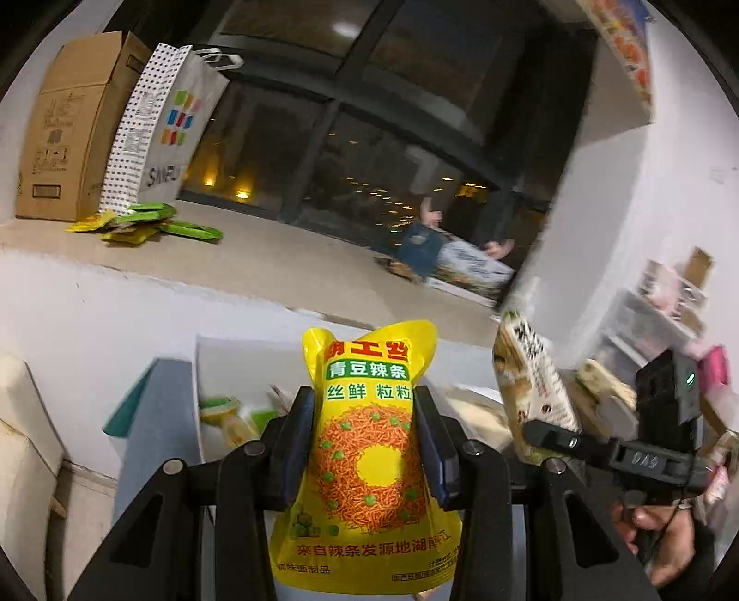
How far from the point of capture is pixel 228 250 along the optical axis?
0.47m

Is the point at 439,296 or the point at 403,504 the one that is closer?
the point at 403,504

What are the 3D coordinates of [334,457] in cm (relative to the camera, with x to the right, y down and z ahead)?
(-1.0, 4.5, 8.5)

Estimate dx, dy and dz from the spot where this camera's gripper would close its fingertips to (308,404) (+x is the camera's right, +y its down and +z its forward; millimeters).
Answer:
(-20, -4, -32)

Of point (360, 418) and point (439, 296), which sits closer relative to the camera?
point (360, 418)

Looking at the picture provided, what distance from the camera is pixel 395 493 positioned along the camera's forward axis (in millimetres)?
78

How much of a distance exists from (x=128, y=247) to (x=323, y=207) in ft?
2.07

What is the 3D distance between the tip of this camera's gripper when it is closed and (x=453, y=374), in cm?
45.9

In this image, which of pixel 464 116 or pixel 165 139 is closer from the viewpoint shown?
pixel 165 139

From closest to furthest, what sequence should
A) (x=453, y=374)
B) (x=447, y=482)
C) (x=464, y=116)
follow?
1. (x=447, y=482)
2. (x=453, y=374)
3. (x=464, y=116)

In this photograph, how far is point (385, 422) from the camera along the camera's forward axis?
0.307 feet

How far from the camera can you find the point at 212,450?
0.823ft

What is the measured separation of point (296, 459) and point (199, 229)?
20.89 inches

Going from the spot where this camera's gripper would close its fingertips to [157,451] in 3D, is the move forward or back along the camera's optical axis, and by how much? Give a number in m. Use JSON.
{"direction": "forward", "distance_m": 0.103}

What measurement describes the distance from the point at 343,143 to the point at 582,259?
80.4cm

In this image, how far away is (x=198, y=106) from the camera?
48.3 cm

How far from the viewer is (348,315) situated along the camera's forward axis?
17.20 inches

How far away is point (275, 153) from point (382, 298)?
0.57 meters

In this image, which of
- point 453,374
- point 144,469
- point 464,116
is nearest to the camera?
point 144,469

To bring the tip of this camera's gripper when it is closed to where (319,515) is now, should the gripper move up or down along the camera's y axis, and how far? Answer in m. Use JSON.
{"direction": "down", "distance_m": 0.026}

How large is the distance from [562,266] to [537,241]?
0.458 ft

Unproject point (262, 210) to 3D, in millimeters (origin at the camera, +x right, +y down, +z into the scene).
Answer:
(-316, -338, 793)

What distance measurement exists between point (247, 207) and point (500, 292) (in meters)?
0.87

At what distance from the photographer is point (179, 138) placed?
19.53 inches

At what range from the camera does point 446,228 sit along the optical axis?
39.51 inches

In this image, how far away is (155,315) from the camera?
319mm

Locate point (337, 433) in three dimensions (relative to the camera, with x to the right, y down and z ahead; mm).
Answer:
(-9, 38, 90)
